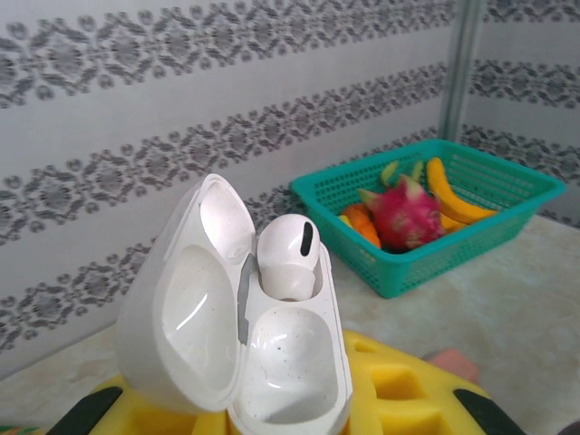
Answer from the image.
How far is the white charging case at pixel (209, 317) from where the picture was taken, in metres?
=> It's about 0.060 metres away.
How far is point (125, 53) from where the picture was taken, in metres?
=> It's about 0.386 metres away.
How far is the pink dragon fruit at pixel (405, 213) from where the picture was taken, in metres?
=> It's about 0.526 metres away.
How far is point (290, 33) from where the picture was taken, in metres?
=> It's about 0.495 metres away.
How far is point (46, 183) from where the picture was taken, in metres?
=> It's about 0.388 metres away.
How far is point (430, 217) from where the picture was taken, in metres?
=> It's about 0.517 metres away.
